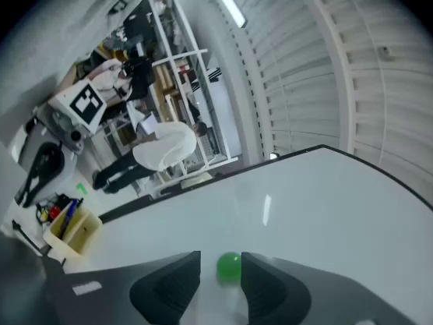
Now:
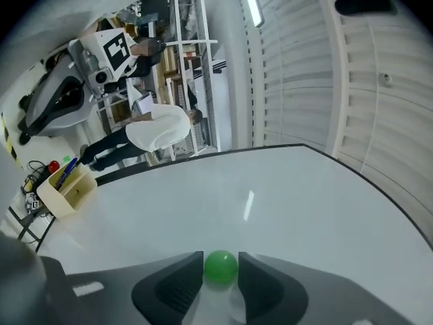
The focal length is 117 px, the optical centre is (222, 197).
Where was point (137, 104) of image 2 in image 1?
[141, 126]
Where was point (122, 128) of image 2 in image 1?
[130, 151]
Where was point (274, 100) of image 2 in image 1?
[276, 97]
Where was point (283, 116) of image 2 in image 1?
[289, 113]
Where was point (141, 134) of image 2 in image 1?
[148, 155]
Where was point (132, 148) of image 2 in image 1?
[142, 169]
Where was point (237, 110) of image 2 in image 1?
[241, 114]
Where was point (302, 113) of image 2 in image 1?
[308, 106]
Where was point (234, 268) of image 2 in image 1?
on the gripper
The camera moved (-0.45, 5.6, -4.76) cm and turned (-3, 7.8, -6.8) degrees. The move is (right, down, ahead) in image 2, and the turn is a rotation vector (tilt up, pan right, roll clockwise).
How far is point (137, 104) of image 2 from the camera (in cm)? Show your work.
In image 1: (141, 126)
Lens distortion: too large to triangulate
Depth by eye ~ 94.0 cm
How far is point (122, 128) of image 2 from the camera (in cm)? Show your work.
In image 1: (130, 151)
Lens distortion: too large to triangulate
Depth by eye ~ 83.5 cm
